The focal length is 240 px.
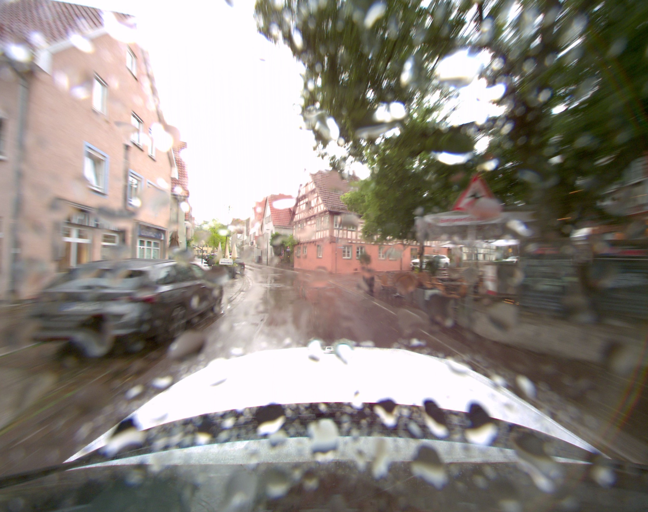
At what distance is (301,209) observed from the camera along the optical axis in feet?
87.5

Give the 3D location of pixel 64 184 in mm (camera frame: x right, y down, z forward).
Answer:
(-8200, -2162, 7538)

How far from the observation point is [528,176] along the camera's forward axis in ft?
16.5

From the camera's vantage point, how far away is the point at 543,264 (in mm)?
4183

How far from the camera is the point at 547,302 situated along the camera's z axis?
13.2ft

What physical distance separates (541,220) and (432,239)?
530 centimetres

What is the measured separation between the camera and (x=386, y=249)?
2458cm

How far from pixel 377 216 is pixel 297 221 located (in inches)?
719

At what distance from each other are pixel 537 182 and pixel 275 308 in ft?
22.7

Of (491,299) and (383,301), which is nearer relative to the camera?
(491,299)

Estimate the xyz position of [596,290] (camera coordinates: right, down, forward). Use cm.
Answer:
(472, 62, 427)

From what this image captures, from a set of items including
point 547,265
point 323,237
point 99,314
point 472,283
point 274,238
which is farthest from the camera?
point 274,238

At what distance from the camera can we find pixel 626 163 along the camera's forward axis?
160 inches

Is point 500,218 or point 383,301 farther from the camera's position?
point 383,301

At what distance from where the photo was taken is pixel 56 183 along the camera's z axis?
23.8ft

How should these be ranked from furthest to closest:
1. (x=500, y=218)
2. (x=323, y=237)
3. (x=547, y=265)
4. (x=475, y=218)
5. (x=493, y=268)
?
(x=323, y=237) > (x=475, y=218) > (x=500, y=218) > (x=493, y=268) > (x=547, y=265)

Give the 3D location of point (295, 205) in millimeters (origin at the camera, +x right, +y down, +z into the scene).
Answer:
(-3752, -5595, 27764)

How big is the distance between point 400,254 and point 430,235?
15773mm

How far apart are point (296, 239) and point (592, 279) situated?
81.4ft

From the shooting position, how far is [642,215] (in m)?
7.85

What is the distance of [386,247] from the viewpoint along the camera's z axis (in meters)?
24.5

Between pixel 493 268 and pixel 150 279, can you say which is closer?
pixel 150 279

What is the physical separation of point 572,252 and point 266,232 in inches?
1533
